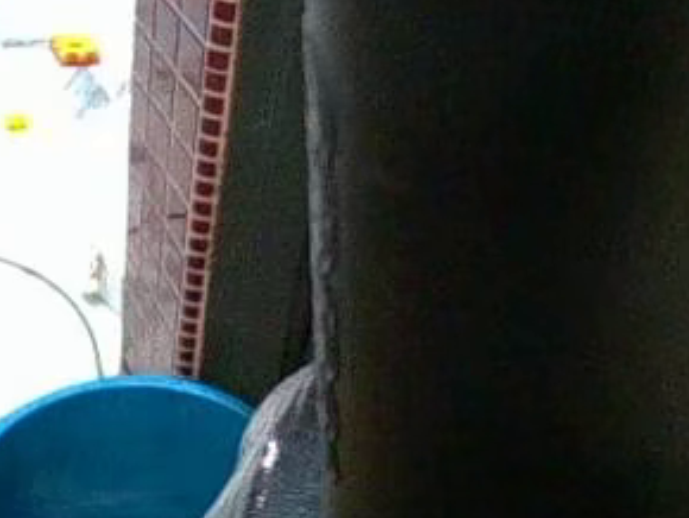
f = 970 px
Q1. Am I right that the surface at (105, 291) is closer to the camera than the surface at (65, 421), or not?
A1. No

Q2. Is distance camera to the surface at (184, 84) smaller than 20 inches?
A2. No

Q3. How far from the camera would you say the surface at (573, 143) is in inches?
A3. 2 inches

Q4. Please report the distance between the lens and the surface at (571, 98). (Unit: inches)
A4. 2 inches

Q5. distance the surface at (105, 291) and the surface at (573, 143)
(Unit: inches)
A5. 49 inches

